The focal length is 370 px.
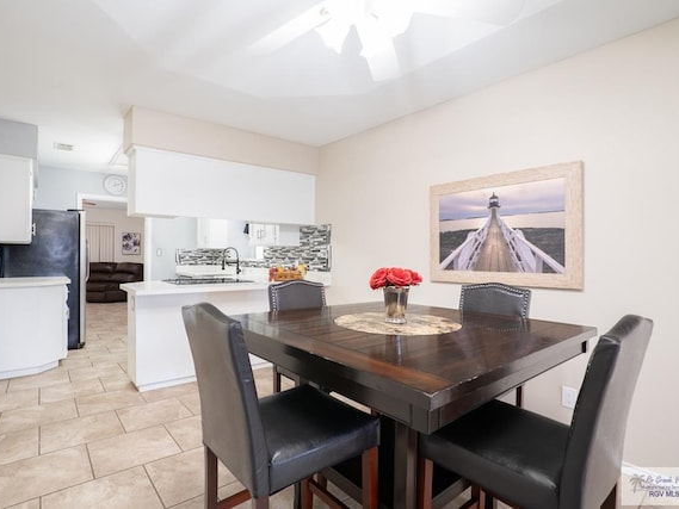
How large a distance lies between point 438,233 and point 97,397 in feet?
9.90

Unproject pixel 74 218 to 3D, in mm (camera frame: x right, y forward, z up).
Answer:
(-3110, 4272, 421)

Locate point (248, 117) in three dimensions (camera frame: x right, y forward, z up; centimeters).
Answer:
(-81, 331, 123)

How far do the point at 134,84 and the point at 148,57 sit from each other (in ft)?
1.49

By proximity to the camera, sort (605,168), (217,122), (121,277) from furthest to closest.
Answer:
(121,277) → (217,122) → (605,168)

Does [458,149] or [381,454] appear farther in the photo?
[458,149]

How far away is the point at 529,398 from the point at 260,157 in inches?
123

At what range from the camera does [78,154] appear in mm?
4606

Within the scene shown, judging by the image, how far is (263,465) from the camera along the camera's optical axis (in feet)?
3.62

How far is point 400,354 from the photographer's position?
4.09 feet

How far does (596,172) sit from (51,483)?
3369 millimetres

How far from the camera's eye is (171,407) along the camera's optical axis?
280 cm

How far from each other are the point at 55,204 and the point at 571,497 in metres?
6.60

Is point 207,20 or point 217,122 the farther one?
point 217,122

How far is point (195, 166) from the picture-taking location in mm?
3405

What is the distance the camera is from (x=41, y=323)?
3443 mm

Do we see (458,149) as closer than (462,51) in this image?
No

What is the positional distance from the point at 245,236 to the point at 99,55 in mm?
2516

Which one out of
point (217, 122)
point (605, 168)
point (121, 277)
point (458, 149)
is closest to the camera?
point (605, 168)

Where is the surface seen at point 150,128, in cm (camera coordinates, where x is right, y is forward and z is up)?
(-160, 310, 107)

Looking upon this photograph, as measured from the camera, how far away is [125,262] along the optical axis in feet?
28.8

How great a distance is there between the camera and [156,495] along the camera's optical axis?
1.79 meters

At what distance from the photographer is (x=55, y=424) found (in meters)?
2.46
